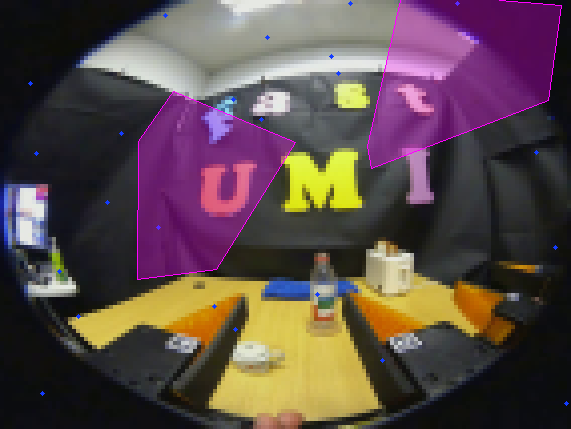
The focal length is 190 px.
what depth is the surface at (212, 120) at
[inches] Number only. 39.0
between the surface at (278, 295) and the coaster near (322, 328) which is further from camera surface at (278, 295)
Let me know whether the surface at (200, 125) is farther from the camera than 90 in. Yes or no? no
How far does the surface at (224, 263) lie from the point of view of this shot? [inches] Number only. 33.0
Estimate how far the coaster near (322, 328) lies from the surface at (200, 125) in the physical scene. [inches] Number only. 50.3
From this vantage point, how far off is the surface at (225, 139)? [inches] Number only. 37.8
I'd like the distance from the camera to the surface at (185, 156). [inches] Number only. 37.4
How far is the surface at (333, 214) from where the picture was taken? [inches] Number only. 30.2
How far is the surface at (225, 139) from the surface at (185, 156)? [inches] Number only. 10.2
